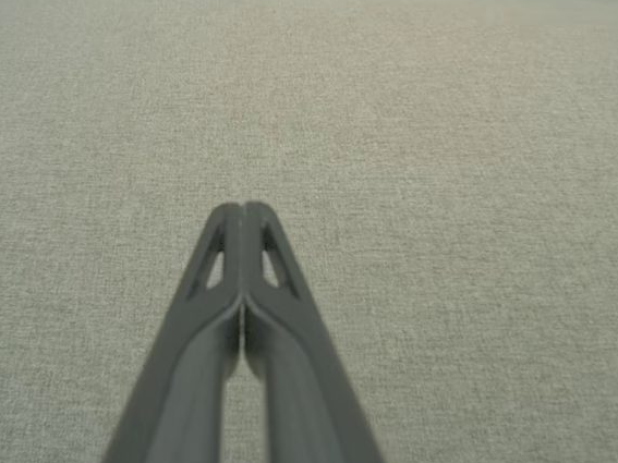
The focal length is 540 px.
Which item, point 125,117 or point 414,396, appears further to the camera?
point 125,117

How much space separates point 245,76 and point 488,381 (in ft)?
0.674

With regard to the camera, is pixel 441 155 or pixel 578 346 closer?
pixel 578 346

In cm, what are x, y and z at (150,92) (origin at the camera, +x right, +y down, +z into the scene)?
(-9.0, -8.0, 29.2)

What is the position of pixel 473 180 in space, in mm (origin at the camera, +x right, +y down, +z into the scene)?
(77, -25, 264)

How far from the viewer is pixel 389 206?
249mm

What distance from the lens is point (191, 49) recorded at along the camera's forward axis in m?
0.332

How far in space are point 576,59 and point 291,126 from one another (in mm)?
205

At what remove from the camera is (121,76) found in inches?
11.93

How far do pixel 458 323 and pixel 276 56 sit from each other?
200 millimetres

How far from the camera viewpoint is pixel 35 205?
0.227 metres

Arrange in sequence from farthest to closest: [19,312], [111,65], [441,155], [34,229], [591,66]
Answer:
[591,66] > [111,65] > [441,155] > [34,229] > [19,312]

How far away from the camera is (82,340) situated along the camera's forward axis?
192 millimetres

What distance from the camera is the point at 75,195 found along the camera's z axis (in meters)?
0.233

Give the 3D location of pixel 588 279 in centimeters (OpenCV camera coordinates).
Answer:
(11.2, 1.9, 23.6)

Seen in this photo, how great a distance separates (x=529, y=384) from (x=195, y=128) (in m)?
0.186

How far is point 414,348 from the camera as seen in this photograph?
210 millimetres

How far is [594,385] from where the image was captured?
0.212 meters

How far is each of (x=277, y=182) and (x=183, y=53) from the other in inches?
5.33

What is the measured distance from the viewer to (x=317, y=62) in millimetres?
328

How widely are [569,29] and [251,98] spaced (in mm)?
255

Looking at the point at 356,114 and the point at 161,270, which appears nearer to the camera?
the point at 161,270

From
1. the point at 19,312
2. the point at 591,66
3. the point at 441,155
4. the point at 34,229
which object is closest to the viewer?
the point at 19,312
